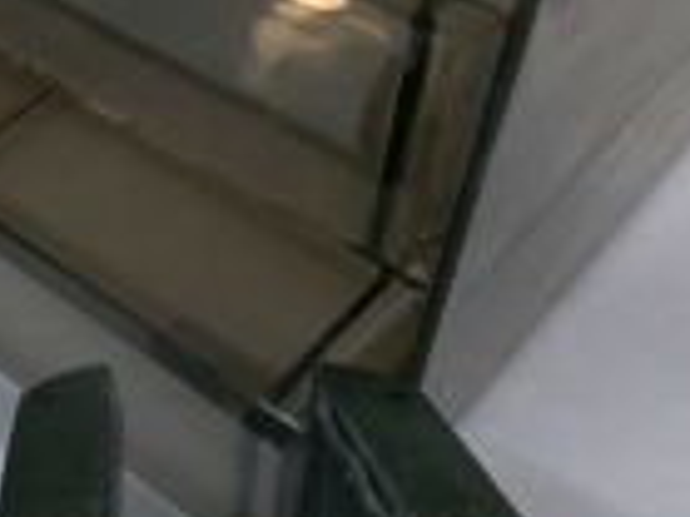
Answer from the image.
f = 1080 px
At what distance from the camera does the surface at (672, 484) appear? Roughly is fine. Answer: 14 centimeters
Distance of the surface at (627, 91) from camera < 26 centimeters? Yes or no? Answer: Yes
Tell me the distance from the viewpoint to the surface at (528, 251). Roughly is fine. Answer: 10 centimeters
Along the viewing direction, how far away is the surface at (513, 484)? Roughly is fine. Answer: 14 centimeters
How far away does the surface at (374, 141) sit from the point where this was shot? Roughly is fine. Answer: 10 centimeters
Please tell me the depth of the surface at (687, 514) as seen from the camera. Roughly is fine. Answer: 14 centimeters
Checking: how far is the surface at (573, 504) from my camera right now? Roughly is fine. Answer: 13 centimeters
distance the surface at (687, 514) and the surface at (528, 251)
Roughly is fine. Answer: 5 centimeters
